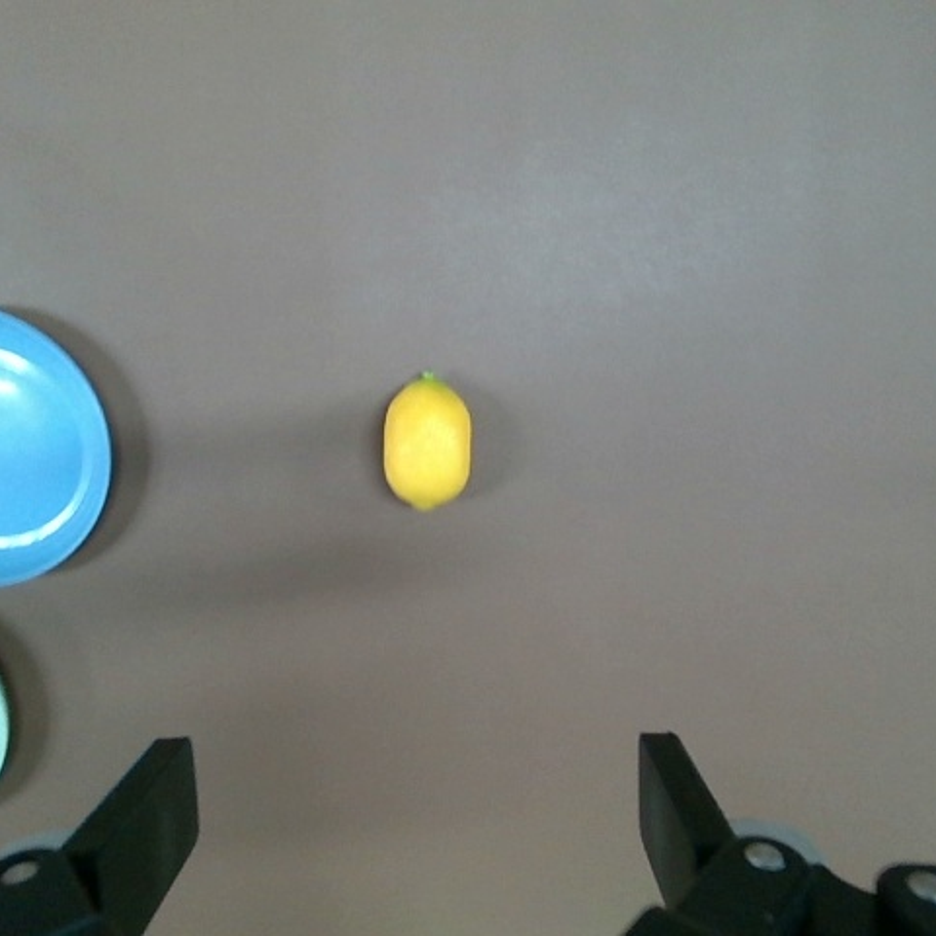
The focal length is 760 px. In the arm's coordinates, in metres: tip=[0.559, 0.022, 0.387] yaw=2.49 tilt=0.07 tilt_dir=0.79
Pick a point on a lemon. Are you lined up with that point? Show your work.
Lemon: pixel (429, 443)
Spot straight below the gripper: (451, 468)
Gap right in the picture ≈ -0.014 m
Gap up in the picture ≈ 0.017 m
Picture right, in the arm's axes = (cos(yaw), sin(yaw)) = (cos(2.49), sin(2.49)) = (-0.795, 0.606)
Picture up, in the arm's axes = (-sin(yaw), cos(yaw)) = (-0.606, -0.795)
Move = gap right × picture right + gap up × picture up = -0.014 × (-0.795, 0.606) + 0.017 × (-0.606, -0.795) = (0.001, -0.022) m
New position = tip + move = (0.559, 0.022) + (0.001, -0.022) = (0.560, 0.000) m
Length of the move = √(0.001² + (-0.022)²) = 0.022 m
Lined up (within 0.02 m)? 0.022 ≥ 0.02, so no
